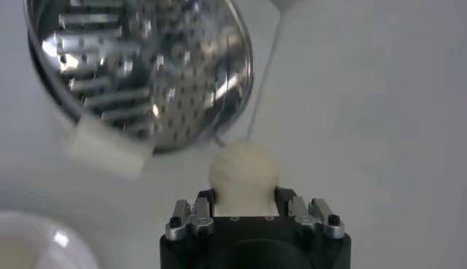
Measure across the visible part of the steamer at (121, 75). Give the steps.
Physical size ~ 28.4 cm
Edges: (42, 75), (252, 75)
Apparent size = 252 - 42 = 210 px
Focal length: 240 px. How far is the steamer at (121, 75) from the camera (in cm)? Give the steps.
Distance from the camera = focal length * physical size / apparent size = 240 * 28.4 / 210 = 32.5 cm
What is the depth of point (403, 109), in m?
0.38
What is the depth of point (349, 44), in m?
0.53
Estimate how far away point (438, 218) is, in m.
0.33
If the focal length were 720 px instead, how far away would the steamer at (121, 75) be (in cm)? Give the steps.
Distance from the camera = focal length * physical size / apparent size = 720 * 28.4 / 210 = 97.4 cm
